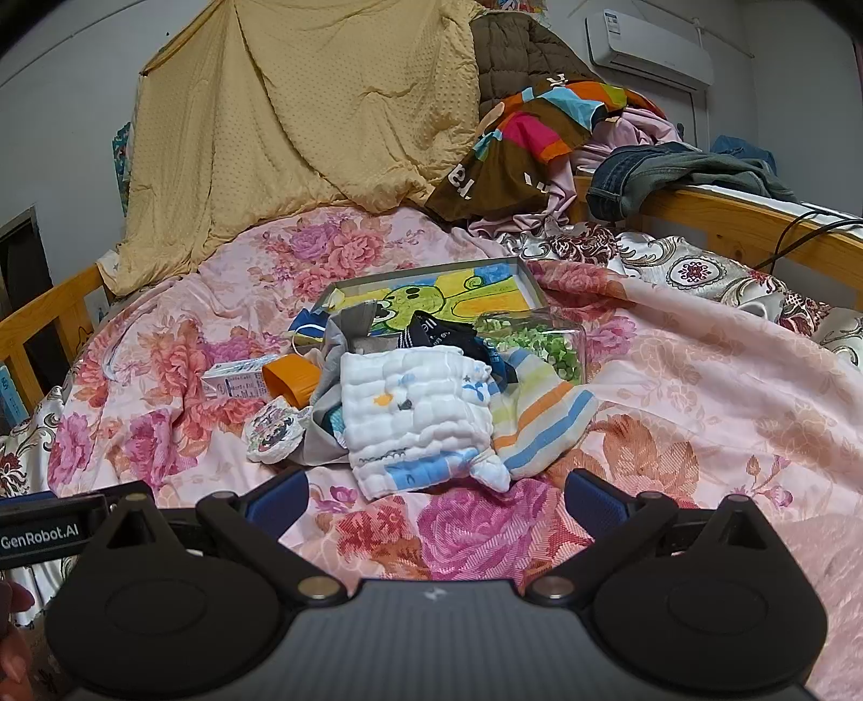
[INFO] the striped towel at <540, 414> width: 81mm
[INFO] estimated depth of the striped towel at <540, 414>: 316mm
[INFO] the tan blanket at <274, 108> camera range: 983mm
